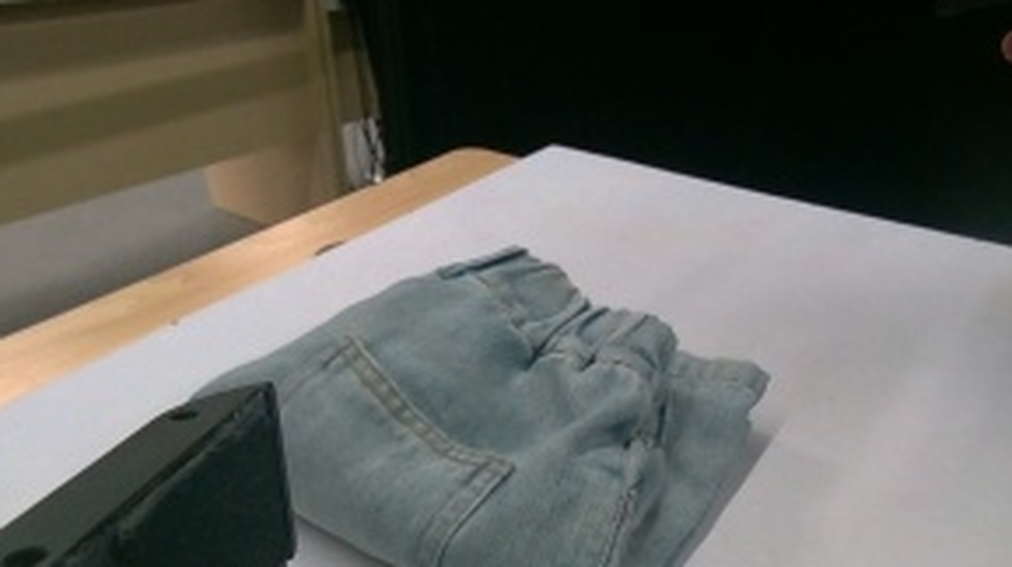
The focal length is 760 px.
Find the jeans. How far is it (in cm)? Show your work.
Position in the image: (516, 439)
Endpoints: (311, 334), (699, 529)
Size in the image = sqrt((699 - 311)^2 + (529 - 334)^2) = 434 px
True size: about 17.6 cm
Distance from the camera = focal length * true size / size in the image = 760 * 17.6 / 434 = 30.8 cm
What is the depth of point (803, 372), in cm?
40.9
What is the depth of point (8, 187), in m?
1.362
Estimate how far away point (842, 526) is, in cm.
31.6
